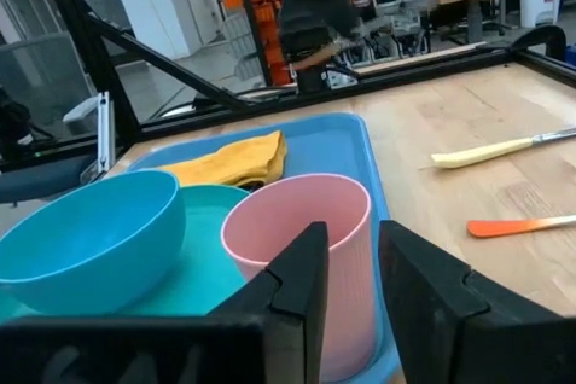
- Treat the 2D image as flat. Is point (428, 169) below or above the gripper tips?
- Above.
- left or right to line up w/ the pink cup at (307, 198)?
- Left.
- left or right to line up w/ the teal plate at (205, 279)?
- Left.
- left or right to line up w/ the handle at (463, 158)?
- Right.
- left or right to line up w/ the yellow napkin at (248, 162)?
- Left.
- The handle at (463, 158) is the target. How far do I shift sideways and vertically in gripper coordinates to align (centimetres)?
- 14.6 cm to the right and 7.8 cm down.
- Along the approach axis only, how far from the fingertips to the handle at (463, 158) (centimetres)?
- Approx. 28.9 cm.
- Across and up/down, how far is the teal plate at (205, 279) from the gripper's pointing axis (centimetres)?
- 10.1 cm to the left and 14.8 cm down.
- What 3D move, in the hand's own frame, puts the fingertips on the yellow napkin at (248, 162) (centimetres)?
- 8.9 cm to the left, 10.3 cm down and 34.7 cm forward.
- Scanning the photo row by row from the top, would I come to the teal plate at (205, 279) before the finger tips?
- No.
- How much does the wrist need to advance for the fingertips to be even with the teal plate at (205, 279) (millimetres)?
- Approx. 179 mm.
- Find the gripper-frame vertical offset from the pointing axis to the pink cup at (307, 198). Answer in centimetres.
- 4.5 cm down.
